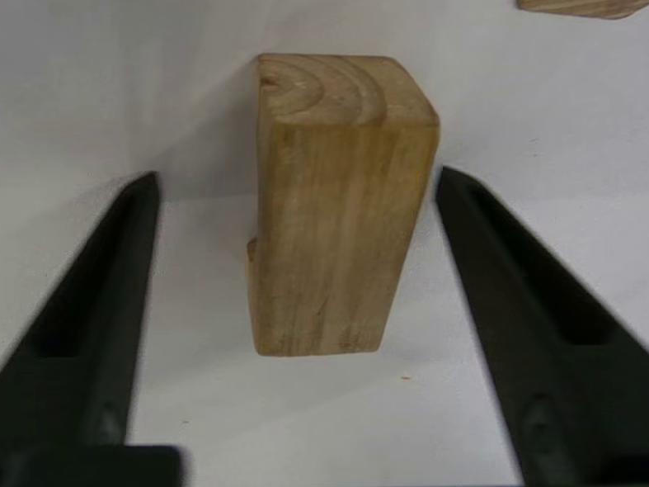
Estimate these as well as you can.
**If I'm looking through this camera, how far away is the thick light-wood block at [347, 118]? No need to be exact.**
9 cm.

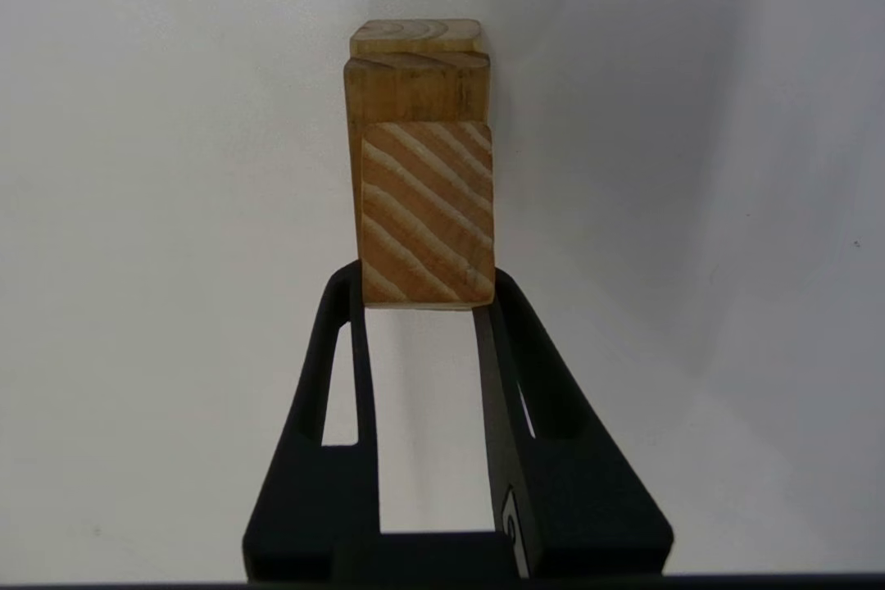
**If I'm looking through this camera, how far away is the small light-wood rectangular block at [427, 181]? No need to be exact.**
9 cm.

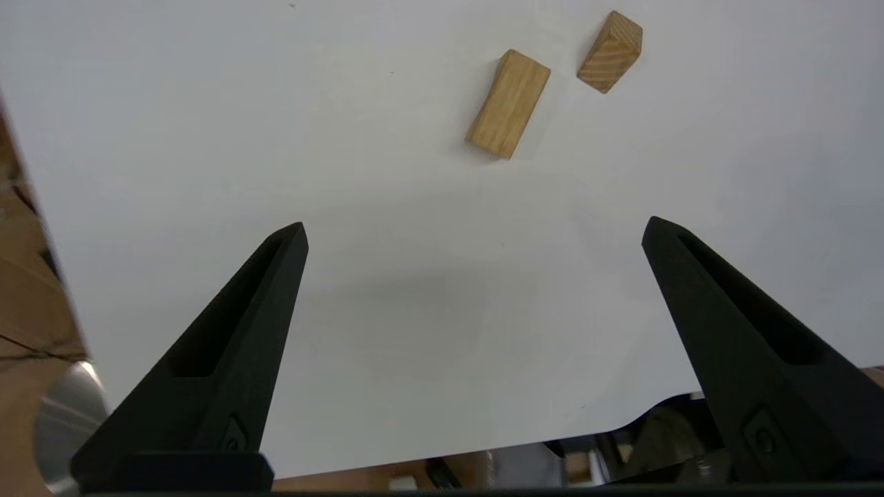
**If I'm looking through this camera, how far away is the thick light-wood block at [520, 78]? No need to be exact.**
27 cm.

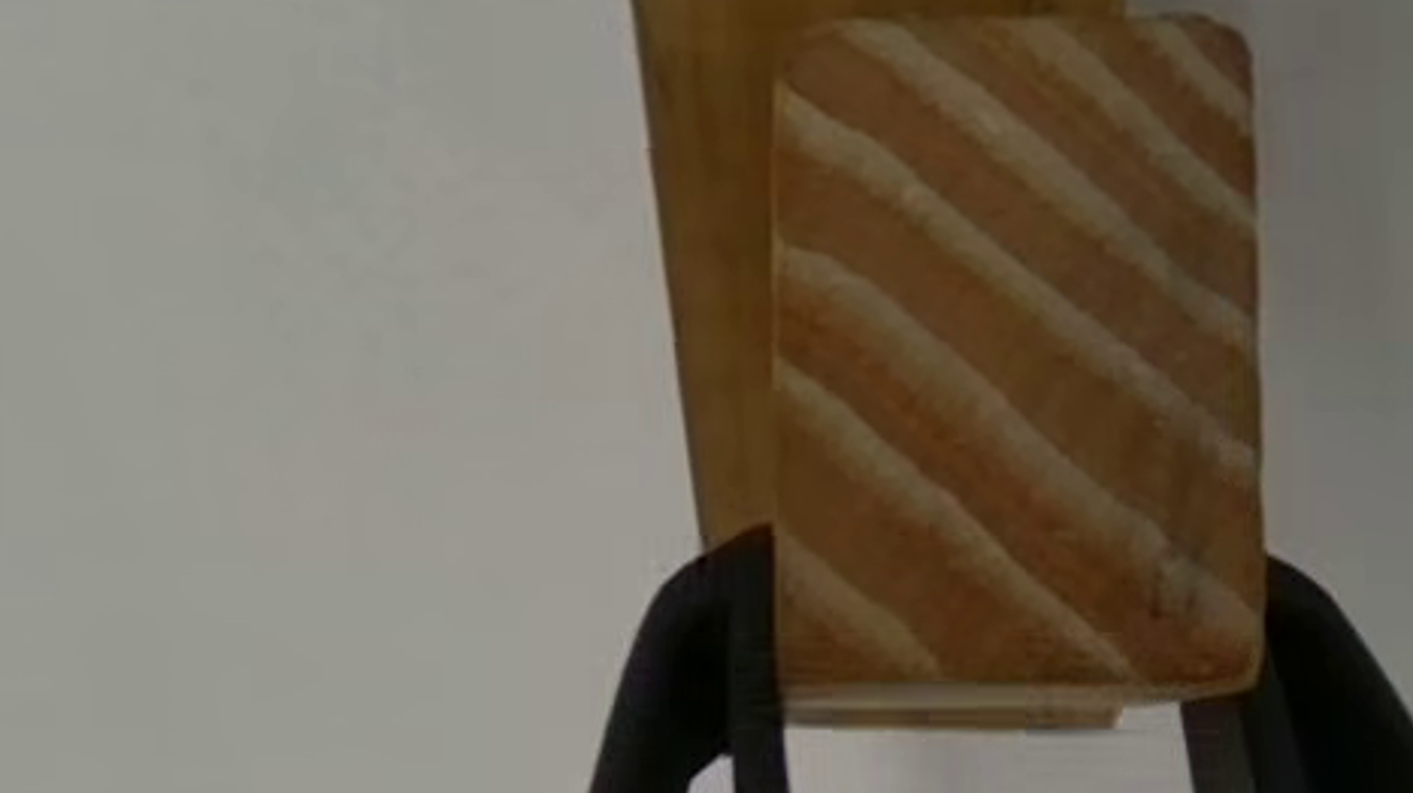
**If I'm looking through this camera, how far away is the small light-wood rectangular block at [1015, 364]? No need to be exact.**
10 cm.

